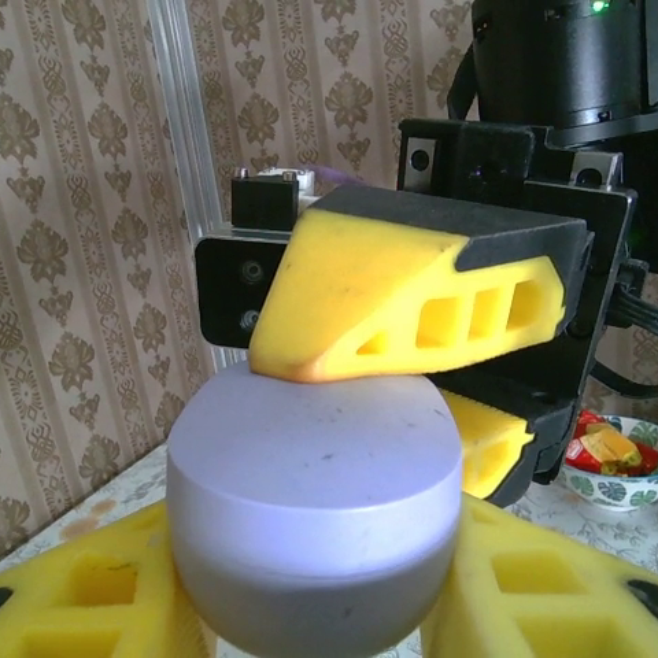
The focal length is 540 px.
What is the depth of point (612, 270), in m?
0.125
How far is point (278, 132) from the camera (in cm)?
77.2
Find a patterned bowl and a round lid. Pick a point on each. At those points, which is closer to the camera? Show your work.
Patterned bowl: pixel (618, 494), depth ~ 45.6 cm
Round lid: pixel (325, 480), depth ~ 6.0 cm
Comparison: 6.0 < 45.6
Closer to the camera: round lid
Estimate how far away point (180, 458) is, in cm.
6.5
